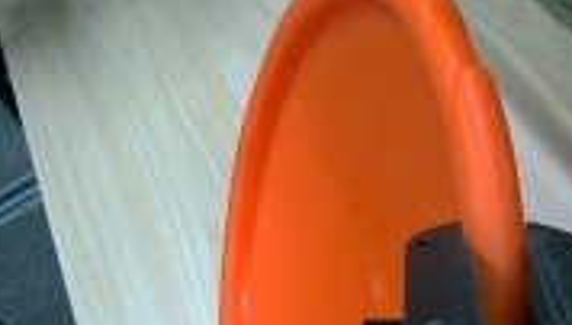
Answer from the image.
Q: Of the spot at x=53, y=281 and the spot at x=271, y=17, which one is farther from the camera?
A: The spot at x=53, y=281.
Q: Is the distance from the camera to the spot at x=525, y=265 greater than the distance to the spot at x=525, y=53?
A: No
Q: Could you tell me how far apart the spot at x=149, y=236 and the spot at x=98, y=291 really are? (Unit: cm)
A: 3.2 cm
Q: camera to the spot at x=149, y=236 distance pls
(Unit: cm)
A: 33.1 cm or so.
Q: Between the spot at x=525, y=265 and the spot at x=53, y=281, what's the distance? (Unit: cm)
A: About 130.2 cm apart.
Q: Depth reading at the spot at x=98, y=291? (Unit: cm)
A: The camera is 32.6 cm from the spot at x=98, y=291.
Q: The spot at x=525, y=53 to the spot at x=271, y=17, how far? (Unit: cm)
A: Roughly 14.3 cm.
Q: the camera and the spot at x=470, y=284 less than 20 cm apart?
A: Yes
